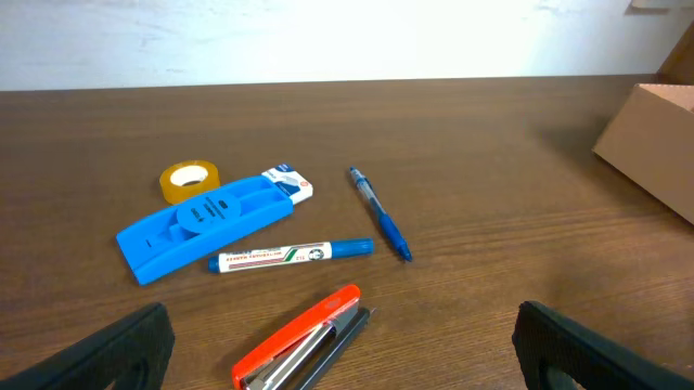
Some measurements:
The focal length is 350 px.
In the real scene, the spot at column 387, row 328 and the spot at column 74, row 213 are separated by 30.5 centimetres, point to point.
Along the camera's viewing axis, the spot at column 558, row 347 is 7.7 centimetres out.
In the real scene, the spot at column 72, row 222 and the spot at column 641, row 54 are separated by 112.3 centimetres, point to point.
From where the picture was taken, the spot at column 135, row 365 is about 8.0 centimetres away.
